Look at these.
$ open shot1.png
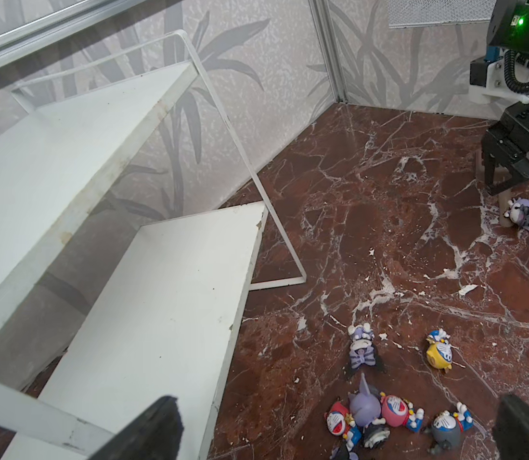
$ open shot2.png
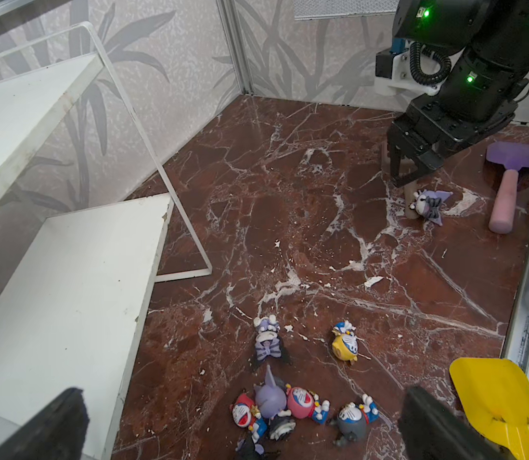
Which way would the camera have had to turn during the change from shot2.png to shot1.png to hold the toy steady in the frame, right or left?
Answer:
right
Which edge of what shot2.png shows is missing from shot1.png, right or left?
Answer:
right
